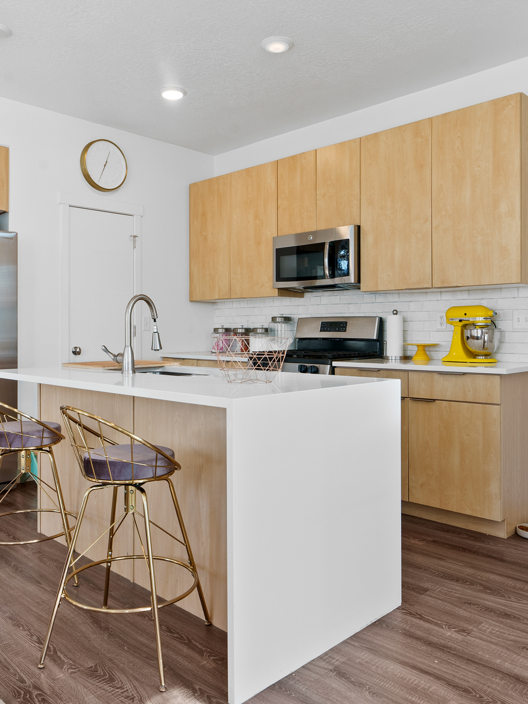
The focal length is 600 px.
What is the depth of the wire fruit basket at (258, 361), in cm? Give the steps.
Edge pixels: (214, 344), (289, 344)
Actual size ≈ 28.5 cm
Apparent size = 289 - 214 = 75 px
Distance from the camera = focal length × actual size / apparent size = 600 × 28.5 / 75 = 228.0 cm
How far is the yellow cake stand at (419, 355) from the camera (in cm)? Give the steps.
Edge pixels: (403, 344), (438, 345)
Actual size ≈ 22.6 cm
Apparent size = √((438 - 403)² + (345 - 344)²) = 35 px
Distance from the camera = focal length × actual size / apparent size = 600 × 22.6 / 35 = 387.4 cm
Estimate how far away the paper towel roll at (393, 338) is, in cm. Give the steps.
Edge pixels: (394, 309), (394, 360)
Actual size ≈ 33.7 cm
Apparent size = 360 - 309 = 51 px
Distance from the camera = focal length × actual size / apparent size = 600 × 33.7 / 51 = 396.5 cm
